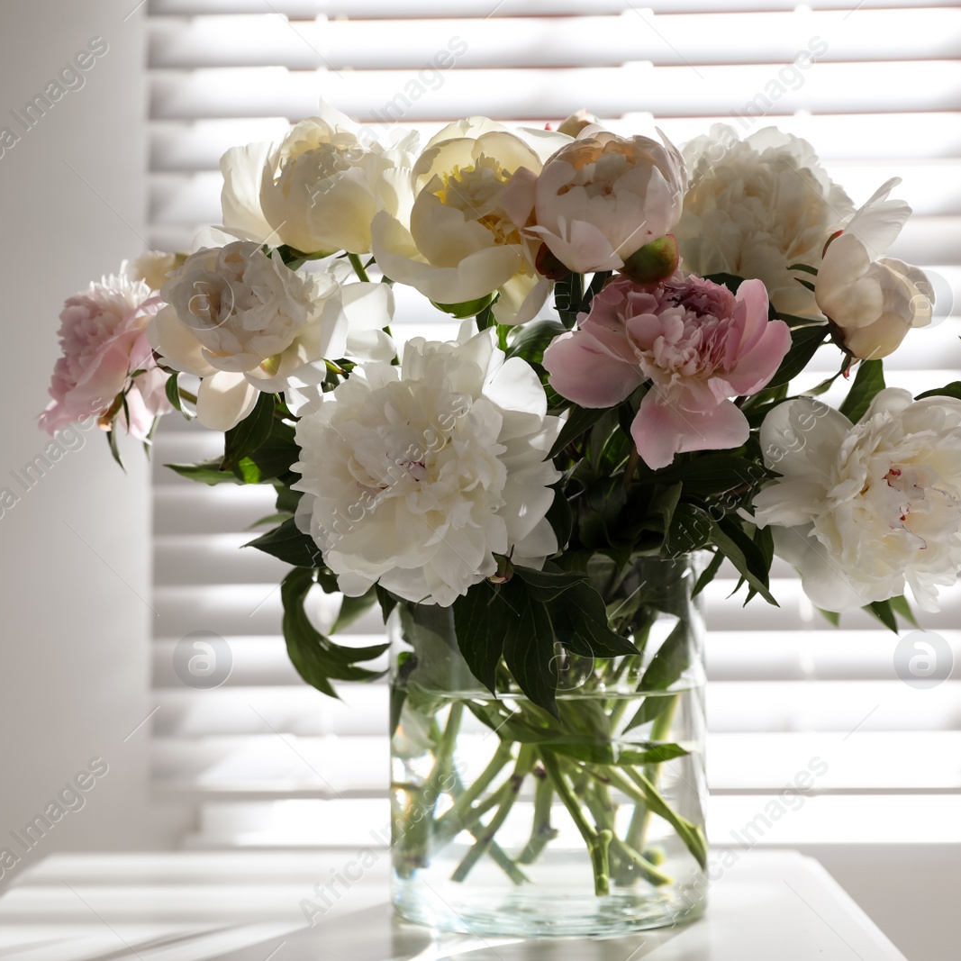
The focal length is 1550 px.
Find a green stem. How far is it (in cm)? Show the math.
Position in the image: (430, 794)
Endpoints: (405, 869), (459, 702)
Apparent span = sqrt((459 - 405)**2 + (869 - 702)**2) = 176 px
Real span ~ 10.5 cm
Depth = focal length * real span / apparent span = 1550 * 10.5 / 176 = 92.5 cm
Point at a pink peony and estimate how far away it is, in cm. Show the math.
Position in the image: (674, 360)
Endpoints: (547, 367), (786, 352)
Apparent span = sqrt((786 - 547)**2 + (367 - 352)**2) = 239 px
Real span ~ 11.7 cm
Depth = focal length * real span / apparent span = 1550 * 11.7 / 239 = 75.9 cm
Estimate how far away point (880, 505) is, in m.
0.773
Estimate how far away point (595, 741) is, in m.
0.896
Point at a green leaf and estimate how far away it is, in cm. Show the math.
Position in the image: (316, 644)
Endpoints: (279, 585), (347, 679)
Apparent span = sqrt((347 - 279)**2 + (679 - 585)**2) = 116 px
Real span ~ 7.6 cm
Depth = focal length * real span / apparent span = 1550 * 7.6 / 116 = 101.6 cm
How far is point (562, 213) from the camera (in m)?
0.755
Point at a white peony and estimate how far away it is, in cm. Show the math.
Position in the image: (430, 471)
Endpoints: (323, 552), (539, 385)
Apparent span = sqrt((539 - 323)**2 + (552 - 385)**2) = 273 px
Real span ~ 13.6 cm
Depth = focal length * real span / apparent span = 1550 * 13.6 / 273 = 77.2 cm
